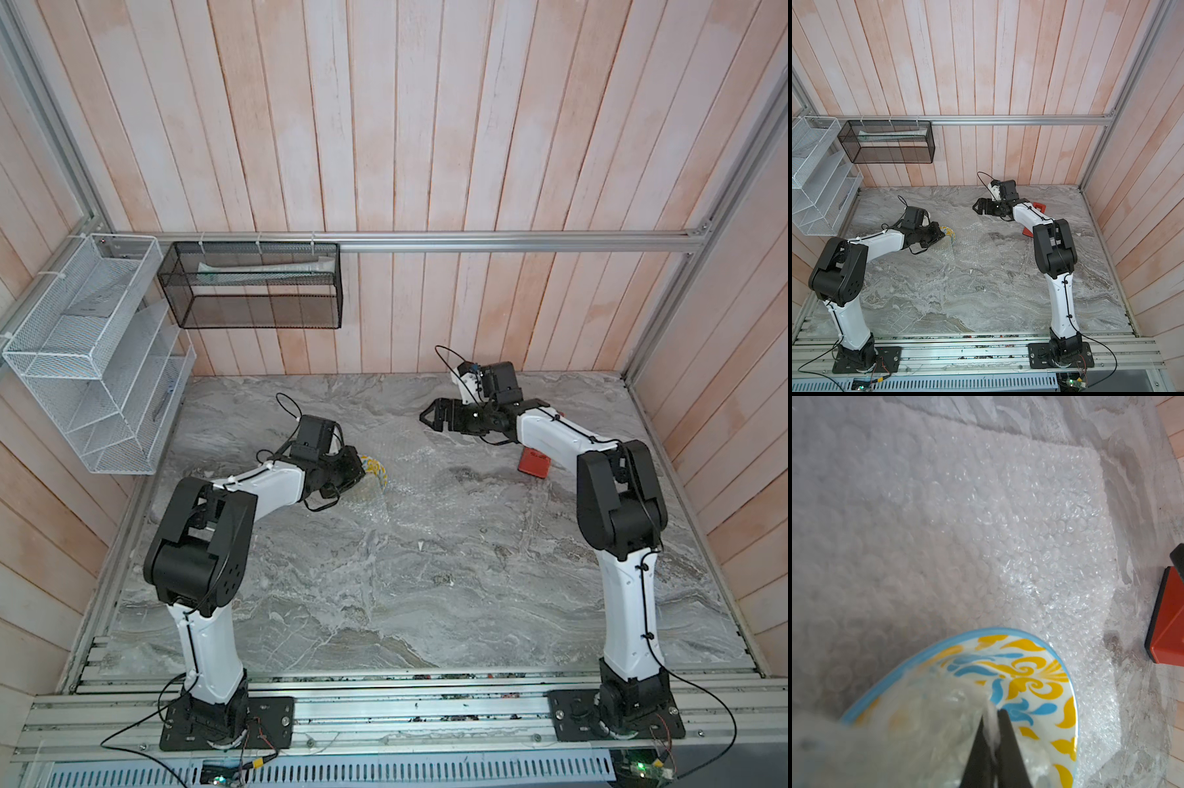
Could you estimate how far the surface at (914, 525) is from the camera (cm)? Return JSON.

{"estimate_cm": 10.8}

For the bubble wrap seen at (960, 532) and the tape dispenser seen at (1177, 616), whose distance to the camera is larger? Return JSON.

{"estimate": "tape dispenser"}

In terms of depth, which comes first from the camera: the surface at (882, 452) or the surface at (1160, 442)? Return JSON.

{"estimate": "surface at (882, 452)"}

The surface at (861, 502) — depth (cm)? Return JSON.

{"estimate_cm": 9.4}

The surface at (816, 483) vs the surface at (945, 502), which is nearer the lens? Return JSON.

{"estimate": "surface at (816, 483)"}

Estimate the distance that separates the tape dispenser seen at (1177, 616) and the bubble wrap seen at (960, 532). In cm, please. Return JSON.

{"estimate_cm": 35.7}

